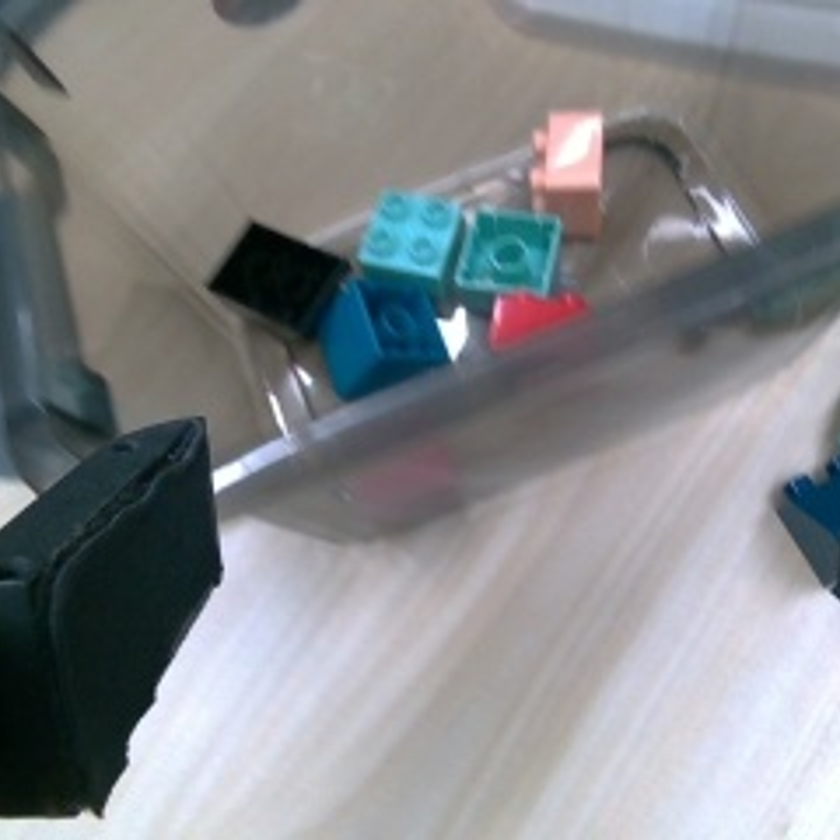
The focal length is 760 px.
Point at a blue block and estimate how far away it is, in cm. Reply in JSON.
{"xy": [383, 337], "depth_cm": 26.4}
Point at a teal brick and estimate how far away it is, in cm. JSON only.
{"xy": [509, 250], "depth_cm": 27.4}
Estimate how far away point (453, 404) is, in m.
0.140
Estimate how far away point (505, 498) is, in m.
0.264
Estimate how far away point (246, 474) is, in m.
0.140
